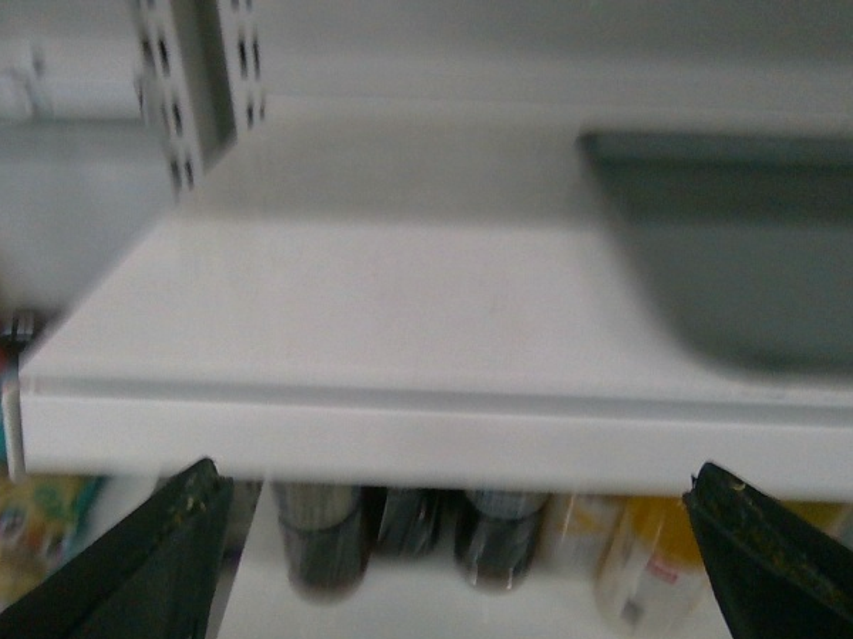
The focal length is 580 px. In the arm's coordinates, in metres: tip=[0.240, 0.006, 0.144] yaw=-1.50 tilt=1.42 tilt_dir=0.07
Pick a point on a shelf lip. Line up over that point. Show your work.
Shelf lip: at (371, 433)
Going straight down, the gripper lands at: (446, 634)
Gap right in the picture ≈ -0.021 m
Gap up in the picture ≈ 0.078 m
Picture right, in the arm's axes = (cos(yaw), sin(yaw)) = (cos(-1.50), sin(-1.50)) = (0.071, -0.997)
Picture up, in the arm's axes = (-sin(yaw), cos(yaw)) = (0.997, 0.071)
Move = gap right · picture right + gap up · picture up = -0.021 · (0.071, -0.997) + 0.078 · (0.997, 0.071) = (0.076, 0.026) m
Goal = tip + move = (0.240, 0.006) + (0.076, 0.026) = (0.316, 0.032) m
Distance to move = √(0.076² + 0.026²) = 0.080 m
Lined up before the move (within 0.02 m)? 0.080 ≥ 0.02, so no
